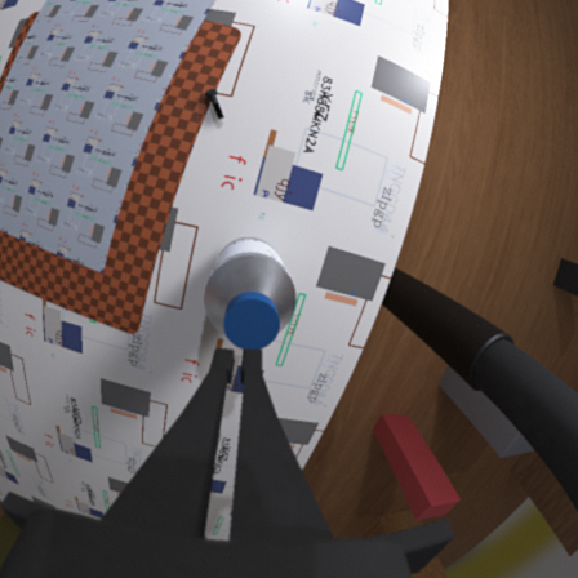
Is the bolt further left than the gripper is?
yes
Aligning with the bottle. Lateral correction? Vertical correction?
right by 0.4 centimetres, up by 2.7 centimetres
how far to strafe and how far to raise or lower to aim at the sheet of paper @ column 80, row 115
left by 16.2 centimetres, up by 17.1 centimetres
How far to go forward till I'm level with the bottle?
3.7 centimetres
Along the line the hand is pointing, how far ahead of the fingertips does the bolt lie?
12.9 centimetres
